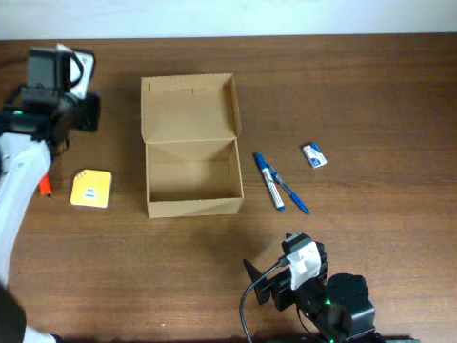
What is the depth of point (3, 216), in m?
0.464
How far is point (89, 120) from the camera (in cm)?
72.1
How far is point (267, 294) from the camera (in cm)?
72.3
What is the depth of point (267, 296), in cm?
72.7
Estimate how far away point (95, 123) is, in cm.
72.2
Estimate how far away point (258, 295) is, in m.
0.723
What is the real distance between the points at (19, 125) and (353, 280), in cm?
49.8
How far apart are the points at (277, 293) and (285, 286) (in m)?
0.017
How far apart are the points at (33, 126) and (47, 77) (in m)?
0.083
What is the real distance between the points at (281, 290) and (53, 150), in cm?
41.4
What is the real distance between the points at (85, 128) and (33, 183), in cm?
21.7
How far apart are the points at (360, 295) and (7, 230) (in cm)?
46.6
